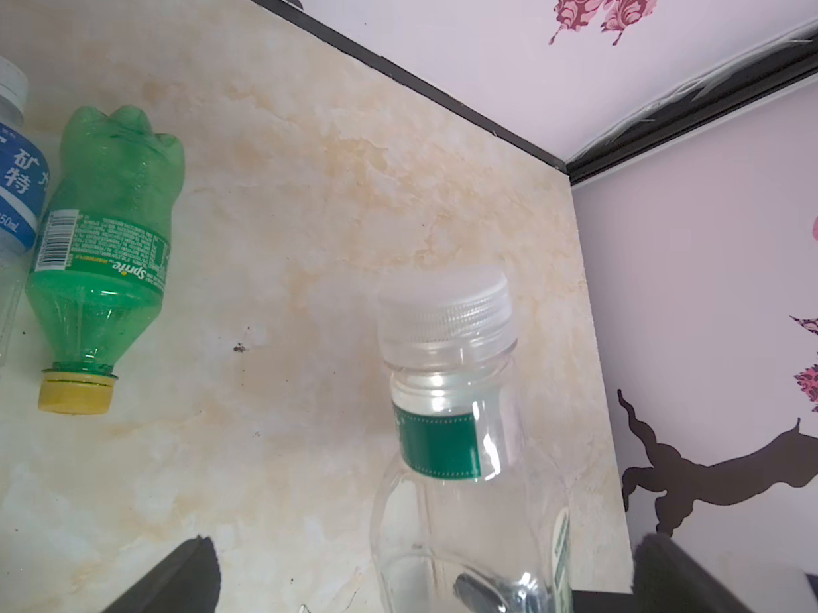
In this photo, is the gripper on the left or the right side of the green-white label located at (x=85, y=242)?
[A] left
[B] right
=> B
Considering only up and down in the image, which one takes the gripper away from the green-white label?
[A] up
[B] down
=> B
